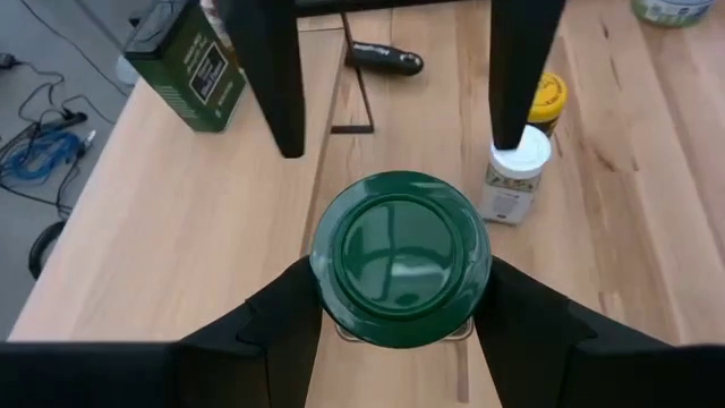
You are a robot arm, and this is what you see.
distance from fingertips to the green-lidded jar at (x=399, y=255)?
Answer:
about 24 millimetres
